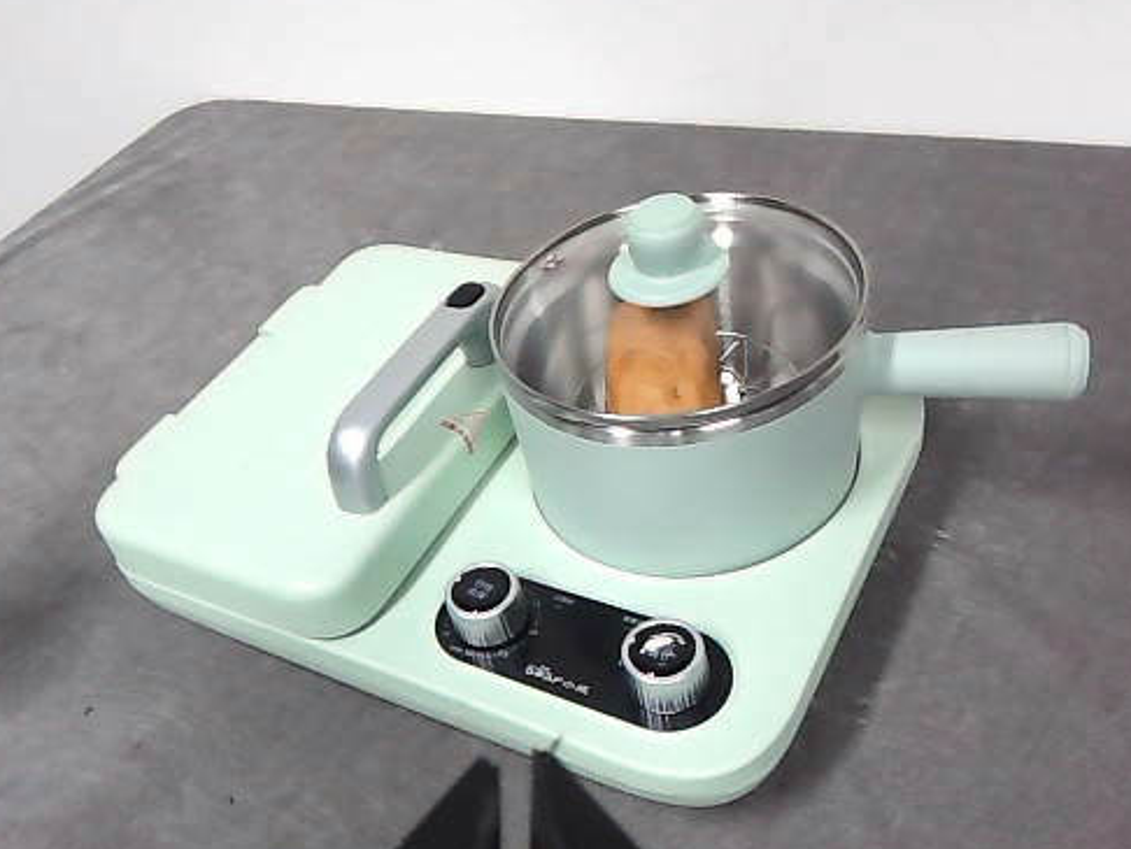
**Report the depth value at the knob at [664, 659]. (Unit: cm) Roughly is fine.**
That's 41 cm.

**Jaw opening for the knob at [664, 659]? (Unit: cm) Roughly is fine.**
It measures about 3 cm.

